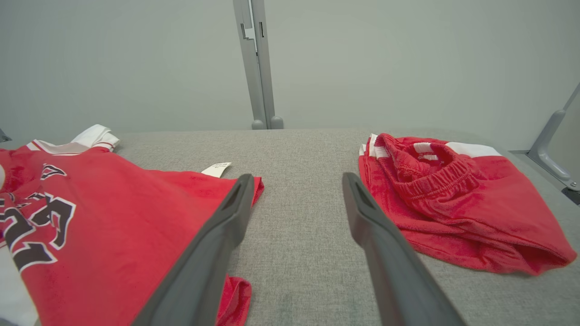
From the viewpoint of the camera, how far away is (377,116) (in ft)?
2.274

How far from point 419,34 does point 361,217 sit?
66.3 centimetres

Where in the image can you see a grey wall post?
[253,64]

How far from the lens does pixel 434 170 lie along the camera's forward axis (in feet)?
0.687

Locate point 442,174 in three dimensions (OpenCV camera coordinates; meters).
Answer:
(0.127, 0.009, 0.181)

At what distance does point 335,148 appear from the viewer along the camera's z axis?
0.322 metres

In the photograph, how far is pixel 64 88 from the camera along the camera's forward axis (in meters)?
0.651

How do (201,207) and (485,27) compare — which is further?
(485,27)

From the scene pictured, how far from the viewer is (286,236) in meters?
0.201

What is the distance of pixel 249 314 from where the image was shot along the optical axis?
153 mm

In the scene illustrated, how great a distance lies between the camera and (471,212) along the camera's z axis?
0.171 metres

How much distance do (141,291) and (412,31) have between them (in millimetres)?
714

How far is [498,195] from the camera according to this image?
0.595 feet

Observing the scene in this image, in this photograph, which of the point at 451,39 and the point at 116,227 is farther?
the point at 451,39

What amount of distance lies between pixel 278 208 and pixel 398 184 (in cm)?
11.7

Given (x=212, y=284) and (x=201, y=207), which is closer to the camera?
(x=212, y=284)

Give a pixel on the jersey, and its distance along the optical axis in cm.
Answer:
(118, 213), 19.4 cm

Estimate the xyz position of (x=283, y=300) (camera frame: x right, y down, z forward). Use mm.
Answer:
(-4, 99, 159)

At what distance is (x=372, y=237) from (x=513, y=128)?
37.92 inches
